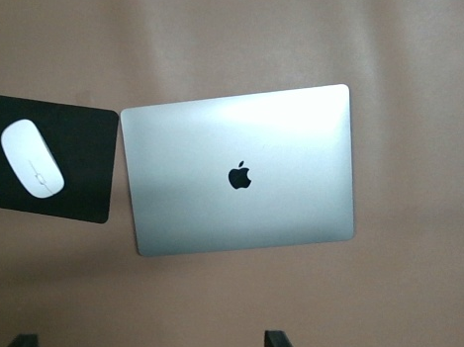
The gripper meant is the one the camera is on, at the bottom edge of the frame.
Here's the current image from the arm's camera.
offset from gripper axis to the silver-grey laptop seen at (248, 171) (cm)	11 to the right, then 6 up
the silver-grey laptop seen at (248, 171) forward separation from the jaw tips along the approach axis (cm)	36
